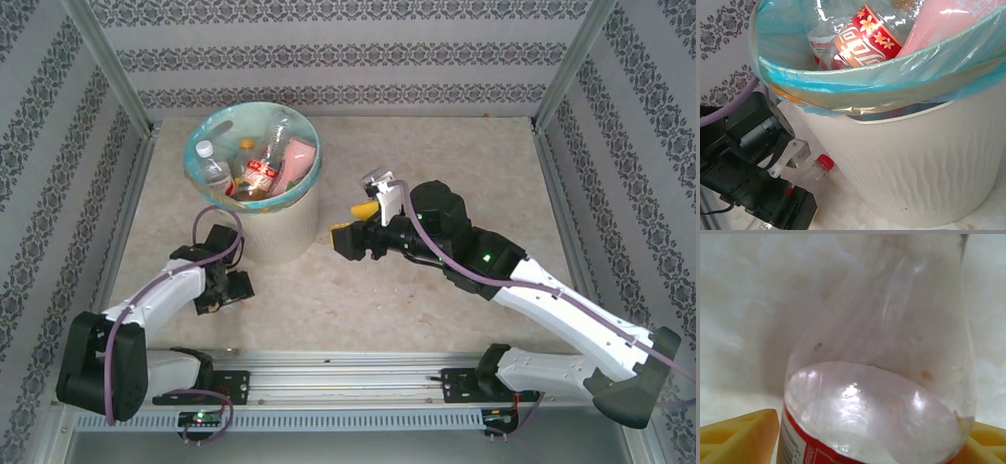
The bin located at (931, 161) is how far from the camera, in cm?
28.2
Is the spot at pixel (905, 190) in excess of 40 cm from the lens?
no
Let me know the depth of the spot at pixel (701, 78). Use cm.
62.8
What's the camera depth reading for the red cap located at (824, 162), in cm?
47.2
distance from camera to the spot at pixel (985, 24), in cm?
18.7
How far from the red cap located at (824, 162) is the bin located at (931, 161), in cm?
22.8
Let me know the depth of the spot at pixel (711, 0). Use cm.
58.3
